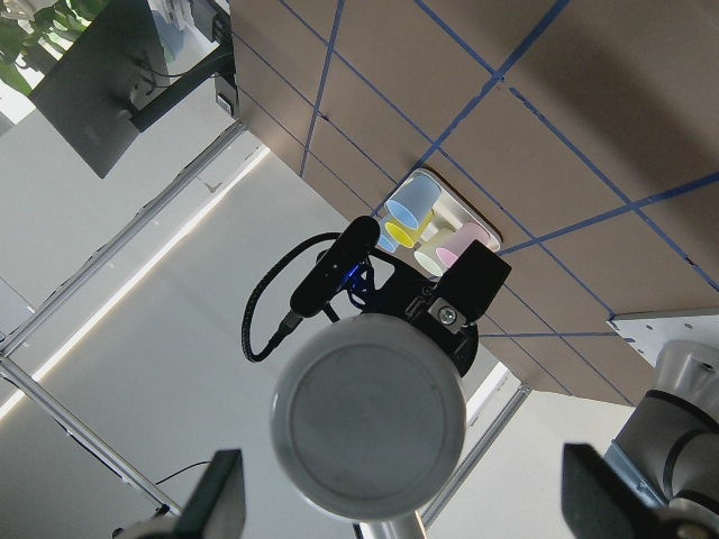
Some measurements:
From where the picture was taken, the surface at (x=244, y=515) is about 14.5 cm away.
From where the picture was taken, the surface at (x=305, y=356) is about 13.7 cm away.
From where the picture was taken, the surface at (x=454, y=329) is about 31.0 cm away.
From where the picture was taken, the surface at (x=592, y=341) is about 102.1 cm away.
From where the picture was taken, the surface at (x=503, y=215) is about 89.6 cm away.
